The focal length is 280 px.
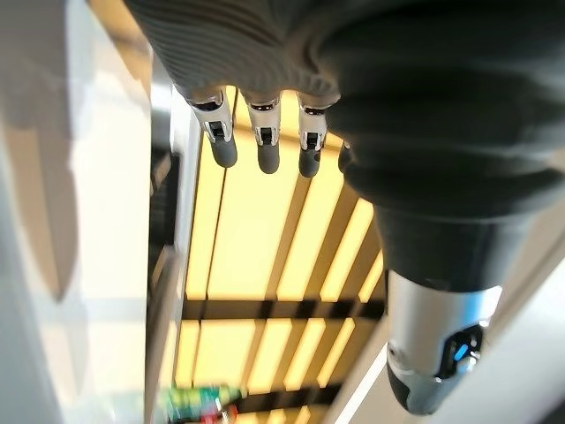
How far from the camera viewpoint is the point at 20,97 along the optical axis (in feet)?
0.268

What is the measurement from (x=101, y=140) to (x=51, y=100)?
1.86 inches

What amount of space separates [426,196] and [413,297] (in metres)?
0.028

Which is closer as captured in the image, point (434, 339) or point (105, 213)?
point (434, 339)

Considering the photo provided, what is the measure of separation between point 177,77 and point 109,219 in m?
0.113

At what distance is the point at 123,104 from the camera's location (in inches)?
6.42

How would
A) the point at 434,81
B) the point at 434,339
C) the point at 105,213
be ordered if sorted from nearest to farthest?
the point at 434,81
the point at 434,339
the point at 105,213

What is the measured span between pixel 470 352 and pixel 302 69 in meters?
0.085

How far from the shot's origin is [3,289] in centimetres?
8.9

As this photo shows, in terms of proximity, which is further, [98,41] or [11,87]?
[98,41]

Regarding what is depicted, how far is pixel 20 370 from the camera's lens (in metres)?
0.104

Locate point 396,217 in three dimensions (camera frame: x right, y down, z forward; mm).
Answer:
(25, -2, 65)

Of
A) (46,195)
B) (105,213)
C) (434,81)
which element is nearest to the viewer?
(434,81)

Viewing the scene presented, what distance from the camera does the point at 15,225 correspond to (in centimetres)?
9.0

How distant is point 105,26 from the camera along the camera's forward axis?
0.414 feet

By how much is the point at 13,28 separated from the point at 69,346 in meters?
0.137

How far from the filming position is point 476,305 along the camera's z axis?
6.6cm

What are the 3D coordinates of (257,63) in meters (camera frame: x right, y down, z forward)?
(-0.009, -0.046, 0.077)

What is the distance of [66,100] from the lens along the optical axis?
10.6 centimetres

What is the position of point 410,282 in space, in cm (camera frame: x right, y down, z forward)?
(3.1, 1.4, 7.0)

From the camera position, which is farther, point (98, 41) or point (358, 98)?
point (98, 41)

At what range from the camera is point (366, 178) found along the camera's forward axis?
65 millimetres
